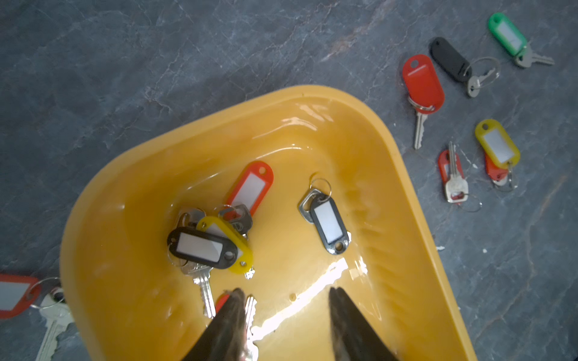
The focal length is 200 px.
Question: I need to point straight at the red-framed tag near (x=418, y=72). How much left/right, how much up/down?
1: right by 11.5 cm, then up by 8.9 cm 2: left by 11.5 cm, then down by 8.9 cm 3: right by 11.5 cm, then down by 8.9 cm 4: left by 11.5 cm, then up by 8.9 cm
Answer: 1

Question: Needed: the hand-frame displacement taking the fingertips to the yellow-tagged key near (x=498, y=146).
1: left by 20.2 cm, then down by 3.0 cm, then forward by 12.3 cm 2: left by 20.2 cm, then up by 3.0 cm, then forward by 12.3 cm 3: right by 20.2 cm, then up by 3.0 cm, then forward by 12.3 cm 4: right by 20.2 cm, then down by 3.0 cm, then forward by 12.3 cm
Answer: 3

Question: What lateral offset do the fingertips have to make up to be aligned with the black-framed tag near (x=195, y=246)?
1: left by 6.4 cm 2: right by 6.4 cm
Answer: 1

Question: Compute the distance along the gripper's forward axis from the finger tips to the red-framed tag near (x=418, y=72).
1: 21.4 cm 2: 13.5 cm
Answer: 2

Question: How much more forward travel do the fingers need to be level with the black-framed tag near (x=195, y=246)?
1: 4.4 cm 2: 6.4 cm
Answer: 1

